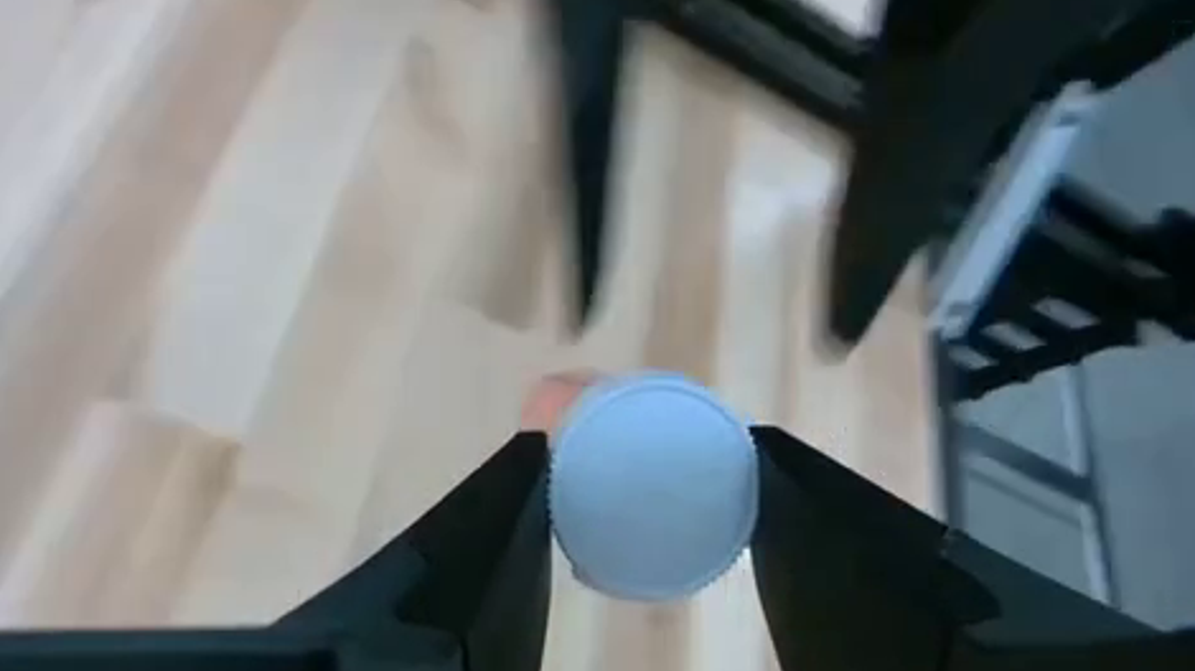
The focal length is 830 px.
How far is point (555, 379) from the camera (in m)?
0.333
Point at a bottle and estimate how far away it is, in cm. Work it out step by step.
Location: (654, 489)
Opposite edges: (639, 372), (639, 601)
Span in the image = 601 - 372 = 229 px
Physical span ≈ 2.7 cm
Depth = focal length * physical span / span in the image = 830 * 2.7 / 229 = 9.8 cm
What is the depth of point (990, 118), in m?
0.130
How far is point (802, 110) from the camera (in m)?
0.495
